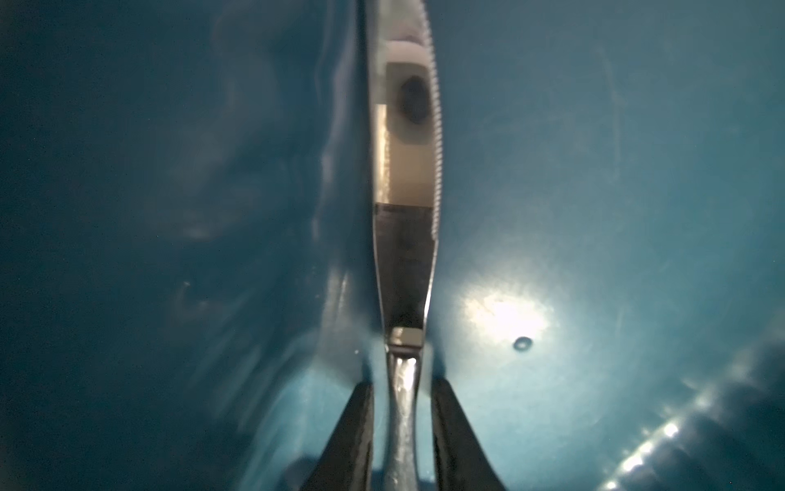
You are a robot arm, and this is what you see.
<question>Which way is the knife near (406, 213) from the fingertips, left or right, and how far?</question>
<answer>right 0.3 centimeters</answer>
<question>distance from camera to the knife near (406, 213)?</question>
<answer>6.8 centimeters</answer>
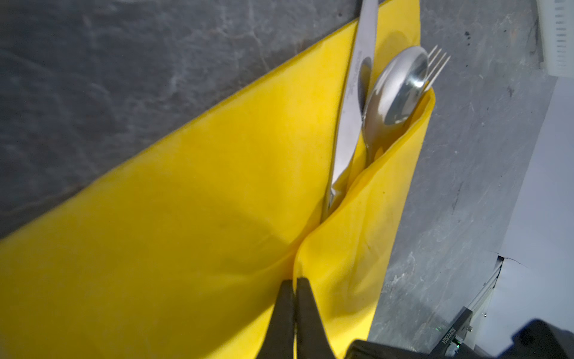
<question>Which way is the yellow paper napkin near (192, 236) from the fingertips, left or right, and how far?</question>
<answer>left 3.3 centimeters</answer>
<question>distance from camera to the yellow paper napkin near (192, 236)?</question>
<answer>7.0 centimeters</answer>
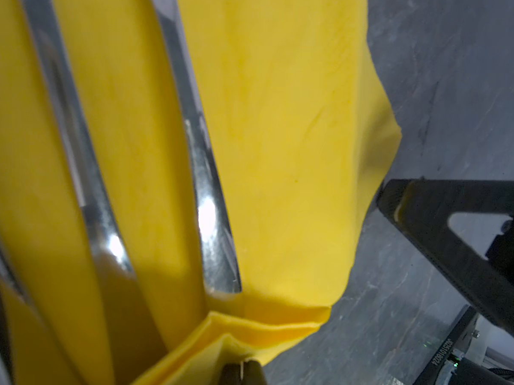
<question>Which way is the utensils near (96, 212) from the fingertips, left or right, and how far?</question>
<answer>left 2.9 centimeters</answer>
<question>distance from camera to the utensils near (96, 212)?</question>
<answer>6.1 centimeters</answer>
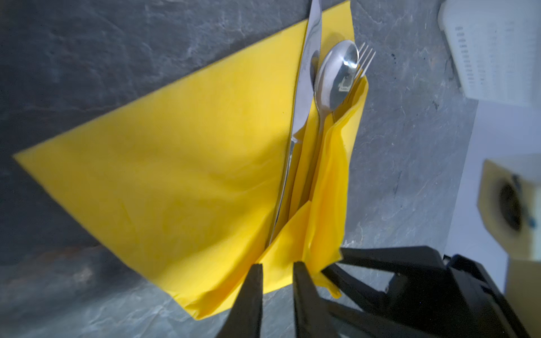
<question>Which way is the utensils near (337, 76) from the fingertips, left or right, and how far?</question>
<answer>right 4.5 centimeters</answer>
<question>distance from camera to the utensils near (337, 76)?</question>
<answer>12.9 centimeters</answer>
